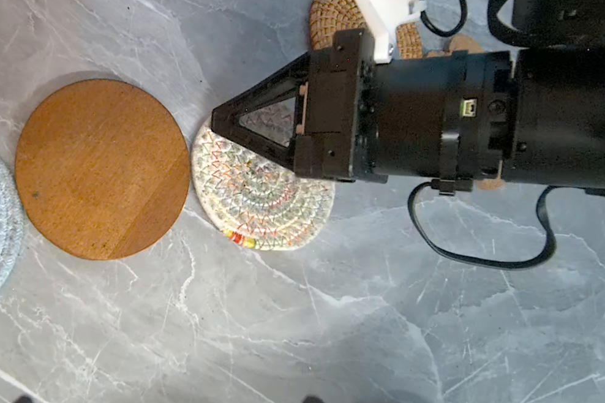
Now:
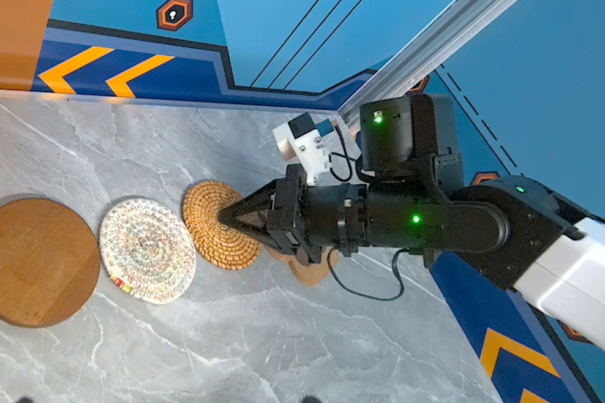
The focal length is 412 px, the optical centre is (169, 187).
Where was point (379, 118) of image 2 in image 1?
moved
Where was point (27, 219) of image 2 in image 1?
[87, 111]
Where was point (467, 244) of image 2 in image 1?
moved
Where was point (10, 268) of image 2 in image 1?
[68, 183]
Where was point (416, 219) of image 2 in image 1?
moved
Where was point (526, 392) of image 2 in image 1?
out of view
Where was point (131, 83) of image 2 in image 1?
out of view
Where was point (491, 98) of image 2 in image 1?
out of view
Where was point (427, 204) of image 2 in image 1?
moved
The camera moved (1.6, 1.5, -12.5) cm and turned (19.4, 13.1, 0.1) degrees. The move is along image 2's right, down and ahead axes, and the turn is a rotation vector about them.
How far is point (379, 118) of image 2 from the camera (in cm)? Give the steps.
Same point in image 1: it moved, so can't triangulate
Depth by eye ≈ 35.7 cm
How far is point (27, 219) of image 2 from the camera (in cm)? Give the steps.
Same point in image 1: (87, 111)
Lens distortion: small
With the camera's turn undone = (87, 111) rotated by (-19.4, -13.1, -0.1) degrees = (-18, 252)
Shift in x = -18 - 27 = -45 px
Pixels from centre = -18 - 169 = -187 px
Depth = (focal length × move right - pixels from centre × move ahead) / shift = (412 × 1.6 - (-187) × (-12.5)) / (-45) = (659.2 - 2337.5) / (-45) = -1678.3 / (-45) = 37.3 cm
